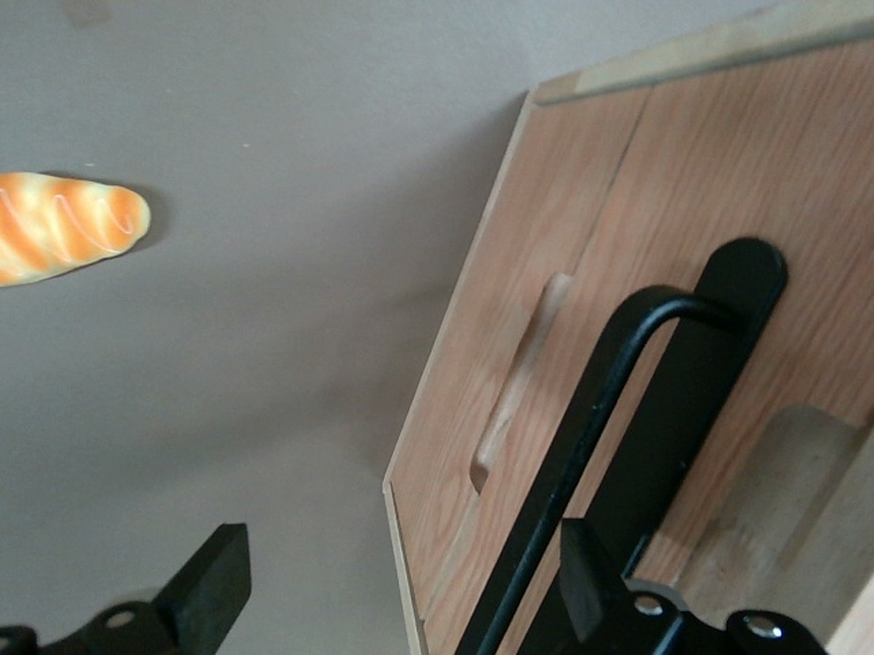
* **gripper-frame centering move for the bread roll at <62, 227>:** Left by 8in / up by 4in.
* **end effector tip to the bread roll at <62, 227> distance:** 11in.
